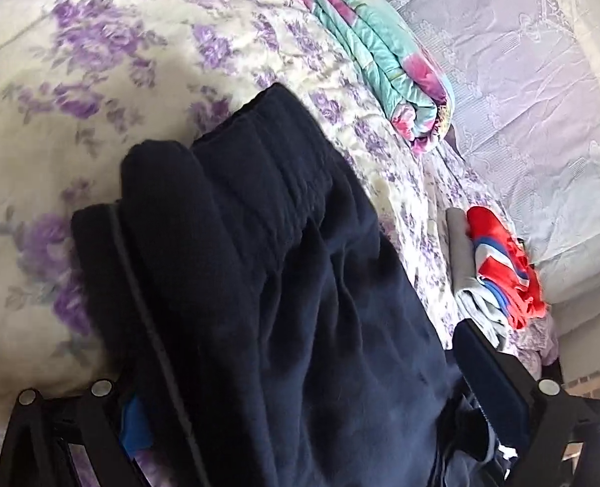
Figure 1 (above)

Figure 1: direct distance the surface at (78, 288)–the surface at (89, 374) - 2.5 cm
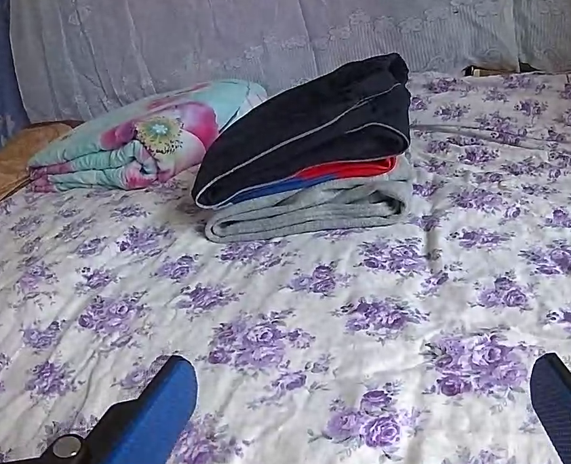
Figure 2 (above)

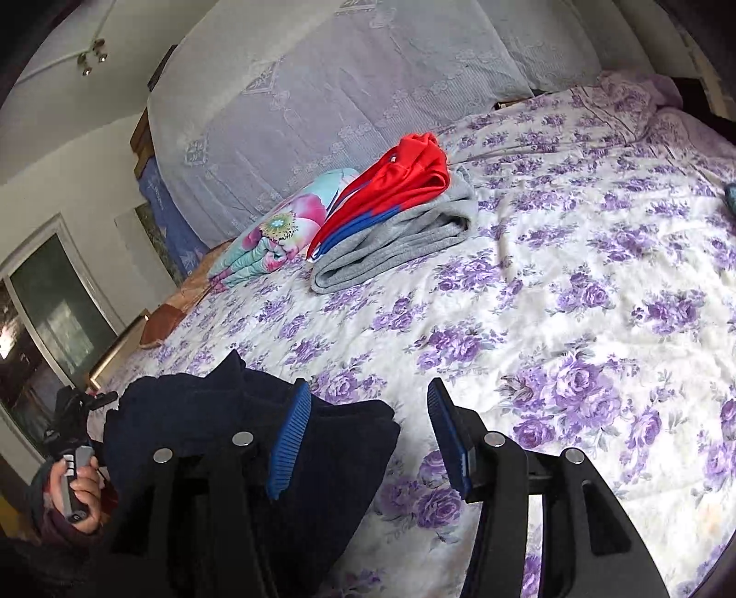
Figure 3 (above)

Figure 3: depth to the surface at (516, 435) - 11.4 cm
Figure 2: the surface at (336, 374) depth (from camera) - 25.4 cm
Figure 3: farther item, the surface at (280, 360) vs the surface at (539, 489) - the surface at (280, 360)
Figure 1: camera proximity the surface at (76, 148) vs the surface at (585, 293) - the surface at (76, 148)
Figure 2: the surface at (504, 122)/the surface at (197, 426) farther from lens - the surface at (504, 122)
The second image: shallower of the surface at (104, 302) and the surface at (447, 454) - the surface at (447, 454)
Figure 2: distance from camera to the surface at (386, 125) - 41.5 cm
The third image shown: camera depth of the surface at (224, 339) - 41.3 cm
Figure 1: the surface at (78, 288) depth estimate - 7.3 cm
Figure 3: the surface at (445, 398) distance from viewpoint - 10.1 cm
